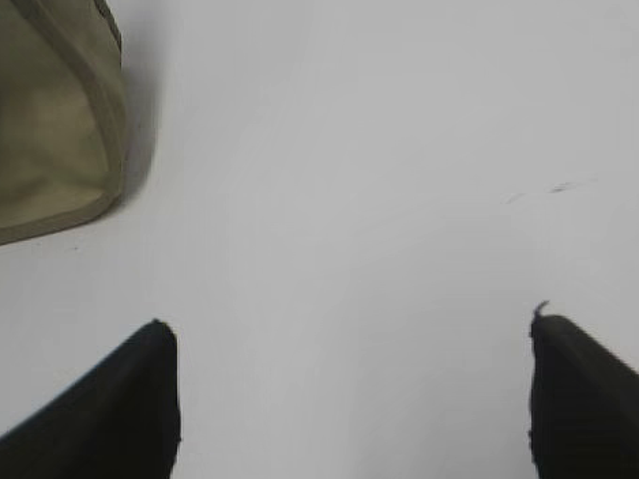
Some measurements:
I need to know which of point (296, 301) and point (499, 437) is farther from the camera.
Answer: point (296, 301)
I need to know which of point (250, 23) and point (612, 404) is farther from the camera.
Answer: point (250, 23)
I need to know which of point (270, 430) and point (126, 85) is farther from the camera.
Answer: point (126, 85)
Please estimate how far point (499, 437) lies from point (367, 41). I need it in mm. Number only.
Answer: 288
